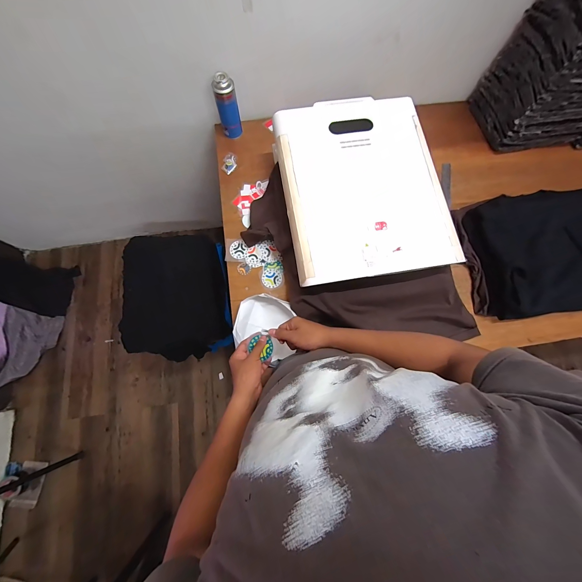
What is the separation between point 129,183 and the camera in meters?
1.464

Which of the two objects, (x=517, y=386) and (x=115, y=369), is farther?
(x=115, y=369)

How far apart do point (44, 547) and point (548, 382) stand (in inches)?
80.24

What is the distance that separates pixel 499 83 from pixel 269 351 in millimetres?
1110

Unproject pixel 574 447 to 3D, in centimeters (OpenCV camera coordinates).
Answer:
(19.8, 10.9, 18.1)

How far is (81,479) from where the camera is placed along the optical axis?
4.240 feet

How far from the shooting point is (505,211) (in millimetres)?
758

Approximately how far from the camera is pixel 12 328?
4.710 ft

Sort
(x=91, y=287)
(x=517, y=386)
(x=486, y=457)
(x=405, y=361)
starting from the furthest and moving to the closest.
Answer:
1. (x=91, y=287)
2. (x=405, y=361)
3. (x=517, y=386)
4. (x=486, y=457)

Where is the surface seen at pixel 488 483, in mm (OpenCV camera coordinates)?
(132, 129, 173)

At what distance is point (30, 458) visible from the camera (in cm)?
128.4

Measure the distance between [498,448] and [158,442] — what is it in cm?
155.8

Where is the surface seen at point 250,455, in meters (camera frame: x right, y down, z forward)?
(-0.044, 0.181, 0.284)

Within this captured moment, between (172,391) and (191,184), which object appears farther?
(191,184)

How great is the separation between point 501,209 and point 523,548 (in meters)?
0.875

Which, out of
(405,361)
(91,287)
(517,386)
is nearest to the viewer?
(517,386)

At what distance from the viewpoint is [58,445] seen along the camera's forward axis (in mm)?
1314

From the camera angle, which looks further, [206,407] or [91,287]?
[91,287]

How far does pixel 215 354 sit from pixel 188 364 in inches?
6.42

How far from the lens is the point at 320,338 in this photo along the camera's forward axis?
0.537 metres

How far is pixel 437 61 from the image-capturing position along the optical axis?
962mm

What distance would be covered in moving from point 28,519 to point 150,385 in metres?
0.773

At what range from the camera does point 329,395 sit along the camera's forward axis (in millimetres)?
351
